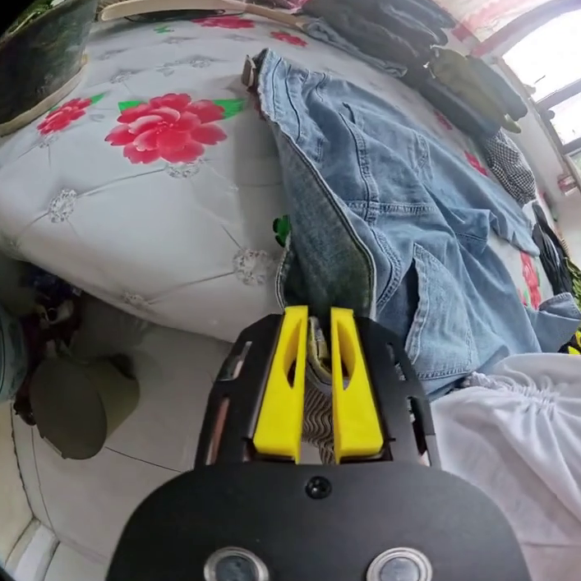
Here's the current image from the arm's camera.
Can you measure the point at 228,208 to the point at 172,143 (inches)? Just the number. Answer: 4.4
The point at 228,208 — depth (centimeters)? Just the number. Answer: 21.6
